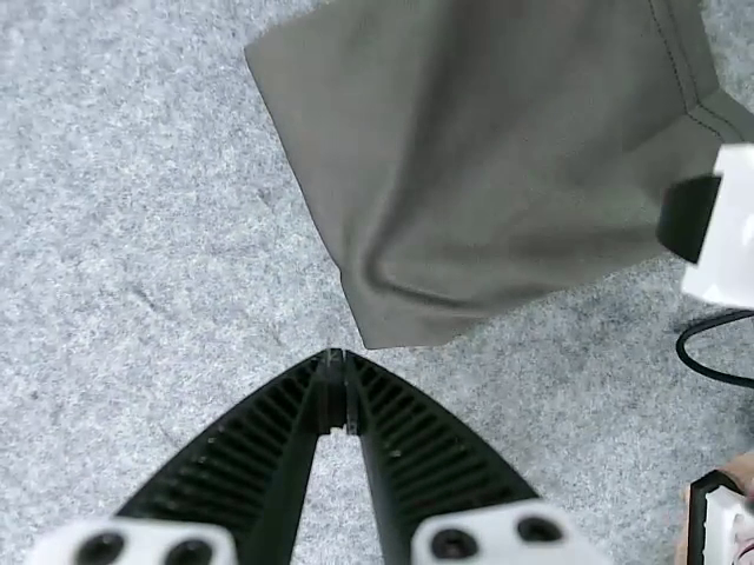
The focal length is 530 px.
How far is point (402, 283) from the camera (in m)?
0.250
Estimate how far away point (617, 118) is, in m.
0.233
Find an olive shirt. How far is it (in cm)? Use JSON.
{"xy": [495, 153], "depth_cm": 23.8}
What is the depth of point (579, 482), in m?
0.261
